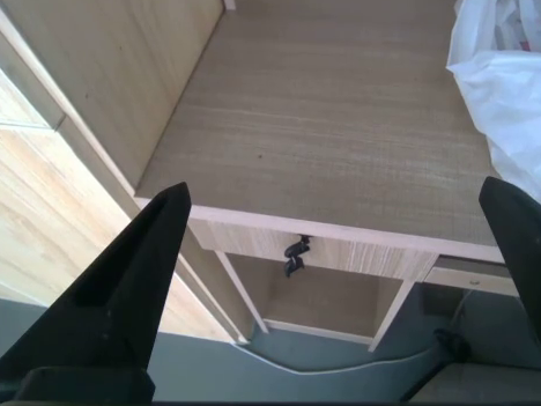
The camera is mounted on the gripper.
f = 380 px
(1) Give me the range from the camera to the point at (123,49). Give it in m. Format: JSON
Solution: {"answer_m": 0.33}
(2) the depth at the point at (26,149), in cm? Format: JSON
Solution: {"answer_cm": 31}
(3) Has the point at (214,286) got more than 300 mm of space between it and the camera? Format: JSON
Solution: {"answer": true}
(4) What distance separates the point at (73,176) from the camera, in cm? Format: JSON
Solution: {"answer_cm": 33}
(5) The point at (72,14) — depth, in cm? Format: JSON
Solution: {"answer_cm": 27}
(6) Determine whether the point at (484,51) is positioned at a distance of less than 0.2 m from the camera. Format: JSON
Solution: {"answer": false}
